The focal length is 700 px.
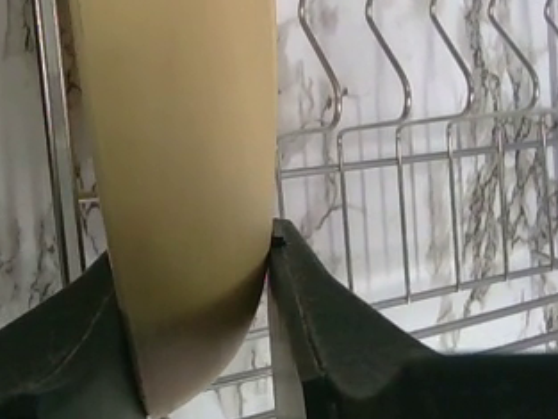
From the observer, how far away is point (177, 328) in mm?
114

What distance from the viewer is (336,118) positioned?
0.319 m

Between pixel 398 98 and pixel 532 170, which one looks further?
pixel 532 170

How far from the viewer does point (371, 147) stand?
333 millimetres

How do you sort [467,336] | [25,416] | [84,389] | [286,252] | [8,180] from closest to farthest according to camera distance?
[25,416] → [84,389] → [286,252] → [8,180] → [467,336]

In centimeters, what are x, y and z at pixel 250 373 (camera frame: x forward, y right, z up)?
(31.4, -1.3, -7.1)

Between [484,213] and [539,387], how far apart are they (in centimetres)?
34.9

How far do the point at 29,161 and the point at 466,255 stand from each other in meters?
0.223

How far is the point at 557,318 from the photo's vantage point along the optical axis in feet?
1.331

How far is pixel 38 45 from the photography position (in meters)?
0.254

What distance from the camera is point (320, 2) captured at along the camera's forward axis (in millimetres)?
311

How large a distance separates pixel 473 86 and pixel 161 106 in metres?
0.295

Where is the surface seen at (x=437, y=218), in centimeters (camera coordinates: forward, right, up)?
(35.6, 7.9, -0.4)

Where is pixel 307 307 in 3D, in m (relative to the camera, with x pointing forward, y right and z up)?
(0.097, 0.004, -0.013)

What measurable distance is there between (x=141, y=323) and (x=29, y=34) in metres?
0.179

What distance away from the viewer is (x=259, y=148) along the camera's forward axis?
0.108 metres

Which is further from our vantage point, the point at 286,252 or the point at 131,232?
the point at 286,252

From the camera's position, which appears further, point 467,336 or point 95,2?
point 467,336

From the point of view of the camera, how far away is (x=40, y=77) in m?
0.255

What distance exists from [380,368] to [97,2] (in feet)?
0.174

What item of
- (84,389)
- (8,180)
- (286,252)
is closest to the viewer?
(84,389)

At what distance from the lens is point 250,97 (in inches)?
4.00
